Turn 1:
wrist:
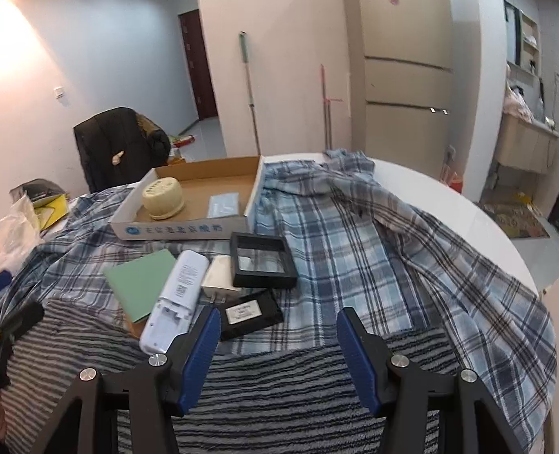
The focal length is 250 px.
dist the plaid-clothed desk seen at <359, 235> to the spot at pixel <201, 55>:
4.5m
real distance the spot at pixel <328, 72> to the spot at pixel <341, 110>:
0.3m
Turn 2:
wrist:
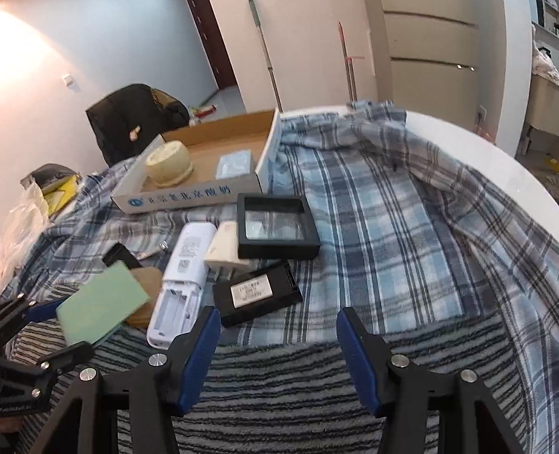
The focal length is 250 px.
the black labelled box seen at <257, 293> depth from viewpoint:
0.2m
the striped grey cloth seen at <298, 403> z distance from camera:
0.1m
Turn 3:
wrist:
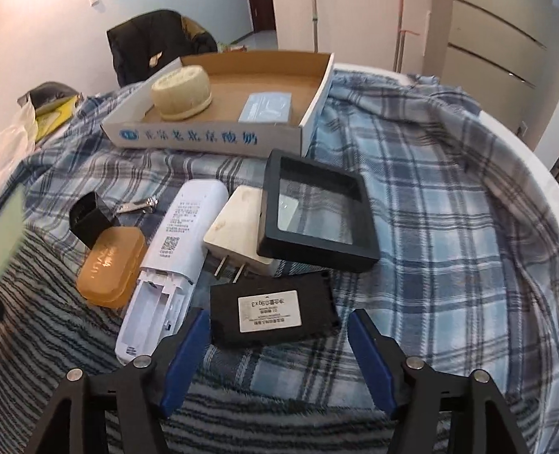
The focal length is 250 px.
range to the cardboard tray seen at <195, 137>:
0.2m
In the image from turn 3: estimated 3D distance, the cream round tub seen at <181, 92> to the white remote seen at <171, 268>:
0.2m
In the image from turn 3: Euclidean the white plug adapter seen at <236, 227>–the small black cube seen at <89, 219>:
0.1m
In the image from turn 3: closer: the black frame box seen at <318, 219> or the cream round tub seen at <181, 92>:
the black frame box
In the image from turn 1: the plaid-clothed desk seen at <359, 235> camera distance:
0.3m
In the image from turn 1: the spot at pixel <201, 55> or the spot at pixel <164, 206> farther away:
the spot at pixel <201, 55>
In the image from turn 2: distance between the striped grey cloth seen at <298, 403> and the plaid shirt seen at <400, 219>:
0.2m
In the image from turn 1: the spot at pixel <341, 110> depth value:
1.6m
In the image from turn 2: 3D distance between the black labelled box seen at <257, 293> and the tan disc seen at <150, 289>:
0.1m
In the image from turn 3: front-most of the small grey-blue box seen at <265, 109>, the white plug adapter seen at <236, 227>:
the white plug adapter
